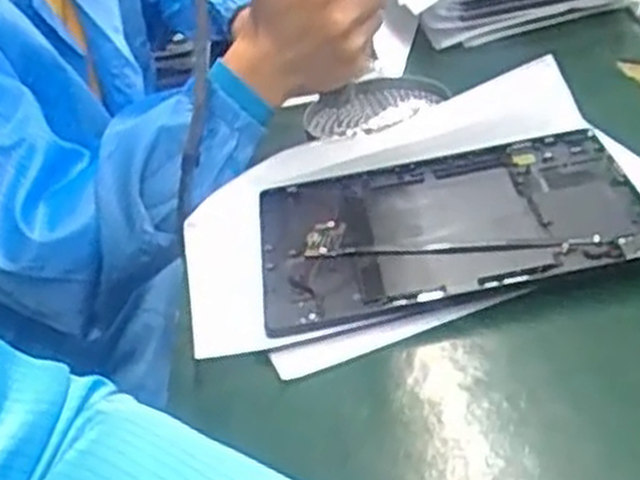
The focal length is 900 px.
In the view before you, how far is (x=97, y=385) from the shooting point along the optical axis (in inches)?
14.93

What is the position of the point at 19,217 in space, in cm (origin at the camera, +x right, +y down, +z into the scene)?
(-20.2, -1.5, 62.3)

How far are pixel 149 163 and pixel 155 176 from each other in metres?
0.01

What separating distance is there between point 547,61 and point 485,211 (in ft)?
0.48

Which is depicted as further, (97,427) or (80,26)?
(80,26)

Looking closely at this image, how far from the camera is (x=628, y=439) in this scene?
413 millimetres

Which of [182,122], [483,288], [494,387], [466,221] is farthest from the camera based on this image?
[182,122]

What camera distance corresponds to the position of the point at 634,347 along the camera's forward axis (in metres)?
0.46

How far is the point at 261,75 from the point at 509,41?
296 millimetres

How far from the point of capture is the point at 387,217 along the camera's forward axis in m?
0.58

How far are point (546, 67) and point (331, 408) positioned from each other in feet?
1.03

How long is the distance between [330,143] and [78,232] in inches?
7.23

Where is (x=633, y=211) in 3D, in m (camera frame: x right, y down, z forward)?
(0.187, -0.017, 0.529)

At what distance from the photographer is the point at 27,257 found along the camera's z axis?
0.62 metres

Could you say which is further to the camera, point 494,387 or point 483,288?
point 483,288

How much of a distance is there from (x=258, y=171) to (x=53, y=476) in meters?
0.33

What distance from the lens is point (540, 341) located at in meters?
0.48

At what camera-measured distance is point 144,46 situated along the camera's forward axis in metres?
0.90

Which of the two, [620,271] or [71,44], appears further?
[71,44]

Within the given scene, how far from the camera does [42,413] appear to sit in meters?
0.35

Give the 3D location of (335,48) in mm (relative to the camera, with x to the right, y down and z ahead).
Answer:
(10, -127, 598)

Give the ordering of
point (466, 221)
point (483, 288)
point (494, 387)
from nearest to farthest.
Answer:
point (494, 387), point (483, 288), point (466, 221)

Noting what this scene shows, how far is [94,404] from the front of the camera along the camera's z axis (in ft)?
1.20
